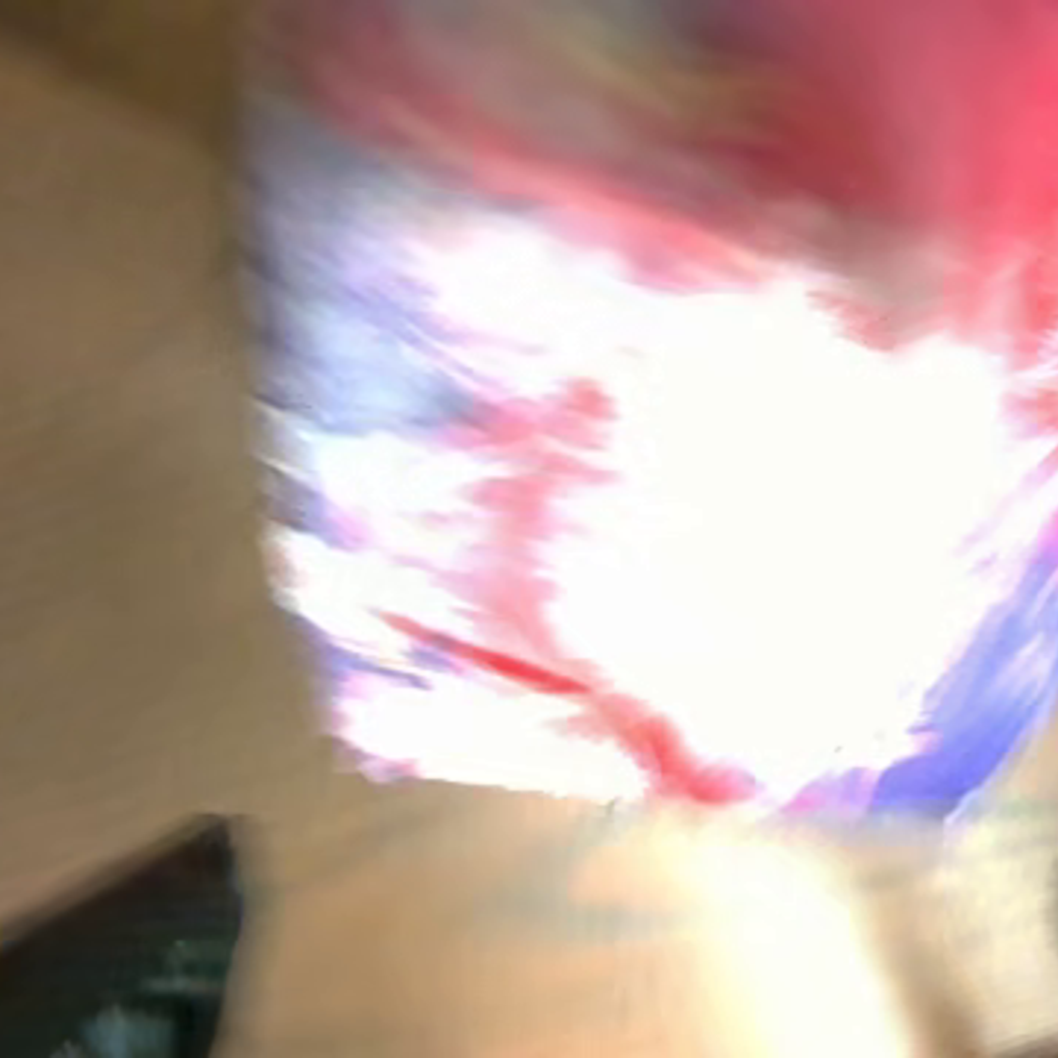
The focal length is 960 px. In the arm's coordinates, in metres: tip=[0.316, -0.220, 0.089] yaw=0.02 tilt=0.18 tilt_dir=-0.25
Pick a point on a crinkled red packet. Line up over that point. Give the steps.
Crinkled red packet: at (783, 292)
Where the gripper would land: (612, 645)
Error right in the image ≈ 0.021 m
Error up in the image ≈ 0.047 m
Image right, in the arm's axes = (cos(yaw), sin(yaw)) = (cos(0.02), sin(0.02)) = (1.000, 0.020)
Image up, in the arm's axes = (-sin(yaw), cos(yaw)) = (-0.020, 1.000)
Move = error right × image right + error up × image up = 0.021 × (1.000, 0.020) + 0.047 × (-0.020, 1.000) = (0.020, 0.047) m
Target = tip + move = (0.316, -0.220) + (0.020, 0.047) = (0.336, -0.173) m
Distance to move = √(0.020² + 0.047²) = 0.051 m
Lined up before moving (within 0.02 m)? 0.051 ≥ 0.02, so no
